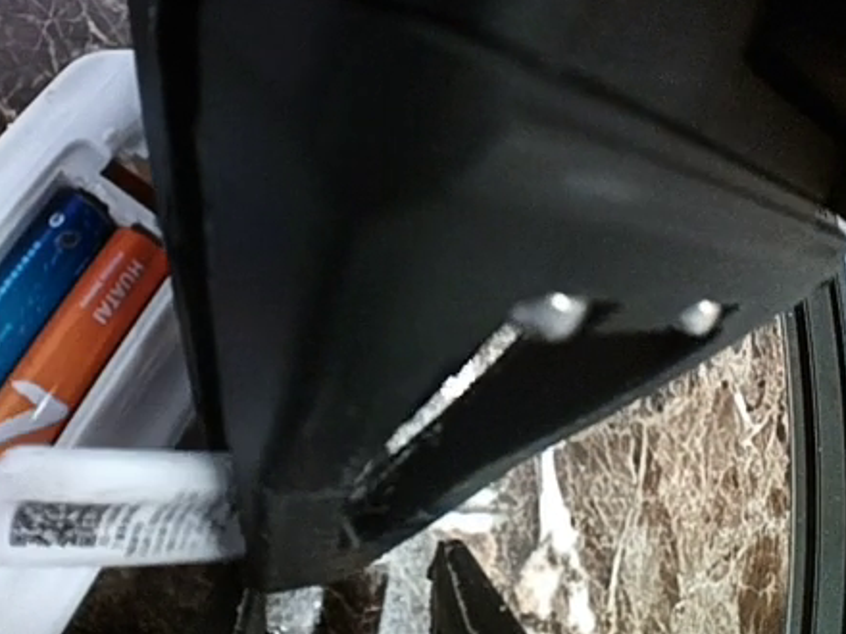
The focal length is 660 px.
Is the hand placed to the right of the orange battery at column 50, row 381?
Yes

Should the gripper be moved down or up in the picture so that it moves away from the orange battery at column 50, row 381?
down

